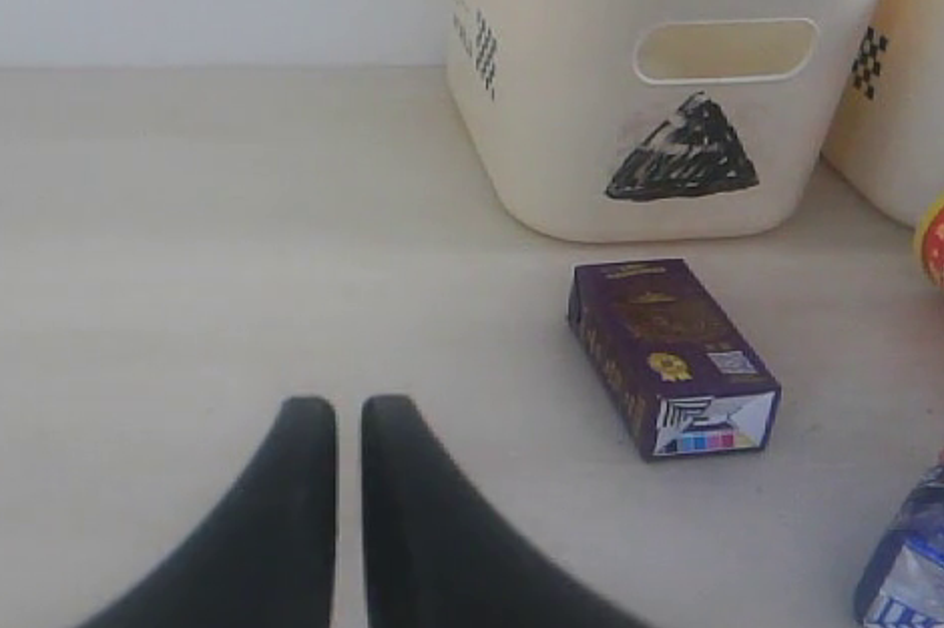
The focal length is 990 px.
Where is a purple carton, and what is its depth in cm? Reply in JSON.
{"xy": [693, 392], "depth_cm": 35.2}
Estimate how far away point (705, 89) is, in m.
0.440
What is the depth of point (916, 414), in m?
0.397
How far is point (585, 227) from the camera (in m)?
0.488
